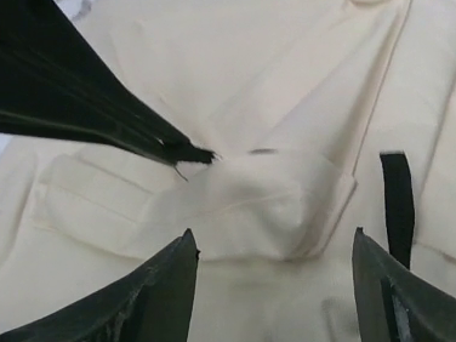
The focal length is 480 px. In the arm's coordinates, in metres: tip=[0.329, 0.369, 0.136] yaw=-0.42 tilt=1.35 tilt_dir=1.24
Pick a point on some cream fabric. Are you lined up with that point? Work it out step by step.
Cream fabric: at (415, 44)
Spot straight below the gripper: (315, 281)
Error right in the image ≈ 0.050 m
Error up in the image ≈ 0.118 m
Image right, in the arm's axes = (cos(yaw), sin(yaw)) = (cos(-0.42), sin(-0.42)) = (0.913, -0.408)
Image up, in the arm's axes = (-sin(yaw), cos(yaw)) = (0.408, 0.913)
Move = error right × image right + error up × image up = 0.050 × (0.913, -0.408) + 0.118 × (0.408, 0.913) = (0.094, 0.087) m
New position = tip + move = (0.329, 0.369) + (0.094, 0.087) = (0.423, 0.456) m
Distance to move = √(0.094² + 0.087²) = 0.128 m
Lined up (within 0.02 m)? 0.128 ≥ 0.02, so no
